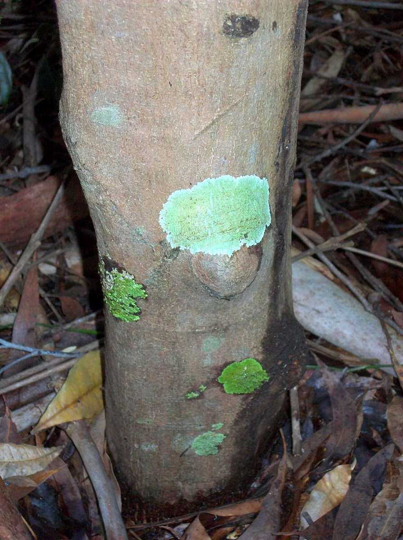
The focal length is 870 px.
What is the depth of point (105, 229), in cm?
53.9
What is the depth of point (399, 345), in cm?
76.3
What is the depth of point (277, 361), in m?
0.621
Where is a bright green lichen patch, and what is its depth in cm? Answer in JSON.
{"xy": [218, 214], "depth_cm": 50.8}
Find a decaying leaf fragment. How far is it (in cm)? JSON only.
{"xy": [76, 394], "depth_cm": 70.0}
